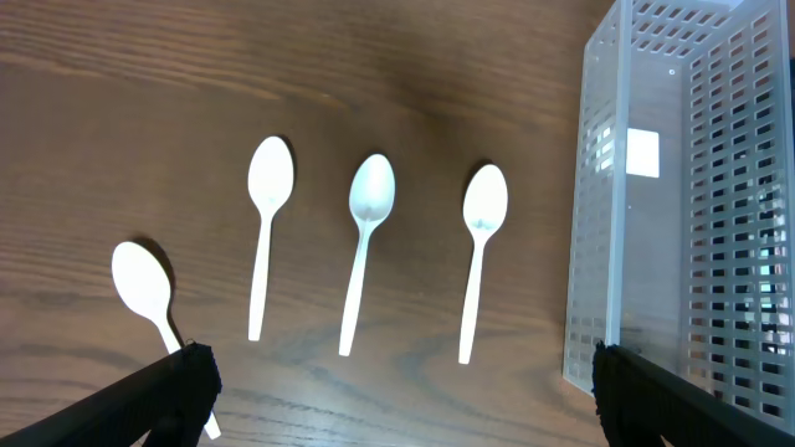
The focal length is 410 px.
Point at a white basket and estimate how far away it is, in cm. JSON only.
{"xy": [680, 271], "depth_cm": 35.6}
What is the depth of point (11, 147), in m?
0.339
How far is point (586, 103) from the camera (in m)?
0.365
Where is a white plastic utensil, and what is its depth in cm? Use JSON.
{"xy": [370, 200], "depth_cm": 33.9}
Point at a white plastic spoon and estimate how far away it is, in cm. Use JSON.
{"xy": [487, 191], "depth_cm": 34.6}
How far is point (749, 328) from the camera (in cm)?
29.0
